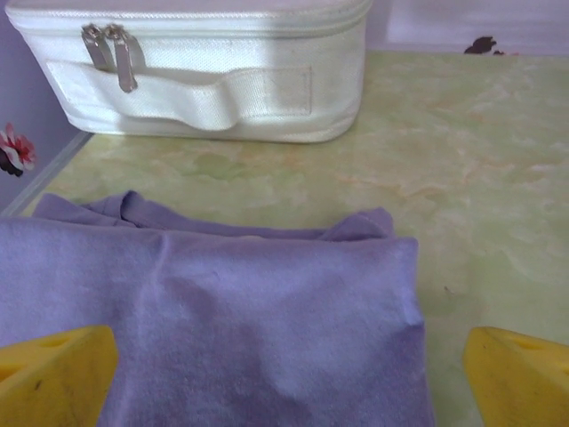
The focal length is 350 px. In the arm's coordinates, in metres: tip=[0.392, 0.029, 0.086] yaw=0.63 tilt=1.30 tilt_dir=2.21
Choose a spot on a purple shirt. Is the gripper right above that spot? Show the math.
Purple shirt: at (267, 329)
Going straight down, the gripper lands at: (292, 377)
Error right in the picture ≈ -0.009 m
Error up in the picture ≈ 0.016 m
Picture right, in the arm's axes = (cos(yaw), sin(yaw)) = (cos(0.63), sin(0.63)) = (0.808, 0.589)
Picture up, in the arm's axes = (-sin(yaw), cos(yaw)) = (-0.589, 0.808)
Move = error right * picture right + error up * picture up = -0.009 * (0.808, 0.589) + 0.016 * (-0.589, 0.808) = (-0.017, 0.008) m
Target = tip + move = (0.392, 0.029) + (-0.017, 0.008) = (0.375, 0.037) m
Distance to move = sqrt((-0.017)^2 + 0.008^2) = 0.019 m
Lined up (within 0.02 m)? 0.019 < 0.02, so yes
